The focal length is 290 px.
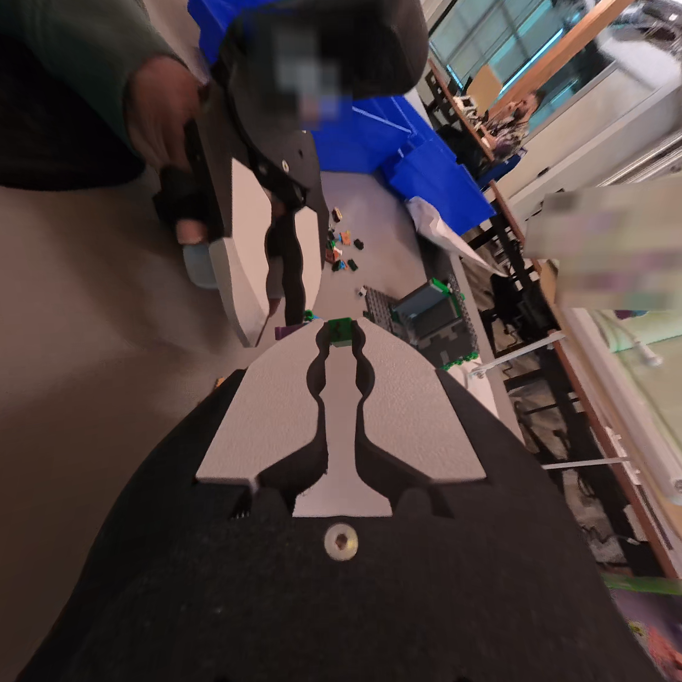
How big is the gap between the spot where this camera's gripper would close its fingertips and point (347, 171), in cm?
44.8

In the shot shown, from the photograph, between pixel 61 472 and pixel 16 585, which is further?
pixel 61 472

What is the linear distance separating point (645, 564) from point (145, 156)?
5.910ft

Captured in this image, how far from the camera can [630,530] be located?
112.0 cm

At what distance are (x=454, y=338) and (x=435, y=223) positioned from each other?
0.252 m

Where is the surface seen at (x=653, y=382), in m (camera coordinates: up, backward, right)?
(-0.040, -0.275, 0.300)

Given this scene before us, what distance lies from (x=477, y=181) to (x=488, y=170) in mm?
214

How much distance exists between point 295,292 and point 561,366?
172.4 centimetres

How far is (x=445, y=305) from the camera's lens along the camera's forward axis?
368 millimetres

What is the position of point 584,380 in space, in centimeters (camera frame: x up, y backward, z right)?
(-19.0, -137.5, 116.9)

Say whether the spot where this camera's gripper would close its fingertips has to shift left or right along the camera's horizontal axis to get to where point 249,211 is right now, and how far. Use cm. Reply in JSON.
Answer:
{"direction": "left", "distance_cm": 4.7}

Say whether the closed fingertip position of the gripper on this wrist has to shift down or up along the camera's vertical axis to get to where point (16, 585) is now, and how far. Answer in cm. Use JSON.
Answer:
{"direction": "down", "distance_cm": 10.4}

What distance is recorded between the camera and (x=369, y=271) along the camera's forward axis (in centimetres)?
40.1

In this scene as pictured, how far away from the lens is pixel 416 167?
0.545 m

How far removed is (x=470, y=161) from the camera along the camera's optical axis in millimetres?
3272

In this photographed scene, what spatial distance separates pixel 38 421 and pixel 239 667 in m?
0.161

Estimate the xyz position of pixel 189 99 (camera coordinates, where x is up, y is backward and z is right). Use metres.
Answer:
(0.135, -0.160, -0.085)

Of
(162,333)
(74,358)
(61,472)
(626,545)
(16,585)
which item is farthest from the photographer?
(626,545)

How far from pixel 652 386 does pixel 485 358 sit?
11.07 inches

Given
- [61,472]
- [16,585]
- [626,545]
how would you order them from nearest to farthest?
[16,585] < [61,472] < [626,545]

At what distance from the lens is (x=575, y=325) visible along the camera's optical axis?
31.3cm

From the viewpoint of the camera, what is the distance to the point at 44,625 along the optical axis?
0.112 m

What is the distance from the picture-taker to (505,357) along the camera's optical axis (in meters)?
0.404

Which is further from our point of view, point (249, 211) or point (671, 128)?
point (671, 128)

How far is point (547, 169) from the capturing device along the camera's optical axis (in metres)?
4.298

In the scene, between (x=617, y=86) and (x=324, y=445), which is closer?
(x=324, y=445)

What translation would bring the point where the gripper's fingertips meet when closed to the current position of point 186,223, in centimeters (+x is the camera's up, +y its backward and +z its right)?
(5.4, -0.9, -8.3)
